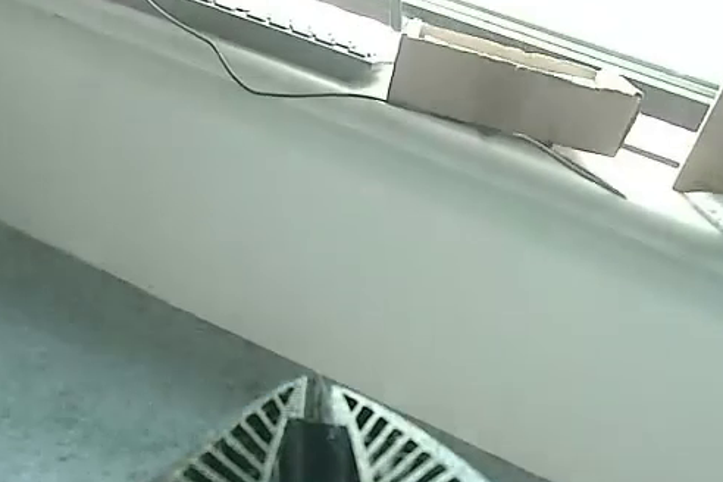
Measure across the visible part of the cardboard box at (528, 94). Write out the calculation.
True span ≈ 17.0 cm
Edge pixels: (396, 61), (634, 121)
Span in the image = √((634 − 396)² + (121 − 61)²) = 245 px
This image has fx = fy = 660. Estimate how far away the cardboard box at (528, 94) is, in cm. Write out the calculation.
Depth = focal length × true span / span in the image = 660 × 17.0 / 245 = 45.8 cm
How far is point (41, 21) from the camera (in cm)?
59.4
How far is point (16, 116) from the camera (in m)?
0.649
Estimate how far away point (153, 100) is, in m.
0.584
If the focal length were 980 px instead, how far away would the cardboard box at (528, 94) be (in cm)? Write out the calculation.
Depth = focal length × true span / span in the image = 980 × 17.0 / 245 = 68.0 cm
